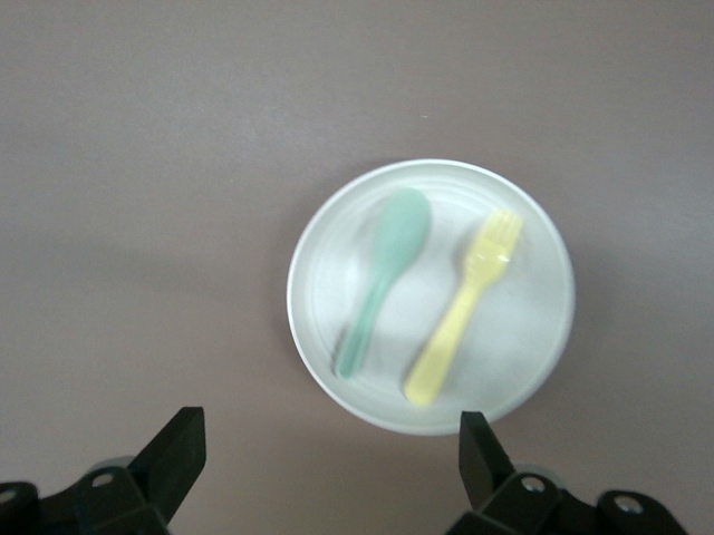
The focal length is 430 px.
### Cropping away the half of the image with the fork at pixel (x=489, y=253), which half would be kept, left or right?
left

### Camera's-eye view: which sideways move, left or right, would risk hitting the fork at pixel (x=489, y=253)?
right

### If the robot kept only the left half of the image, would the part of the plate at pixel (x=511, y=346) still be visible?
no

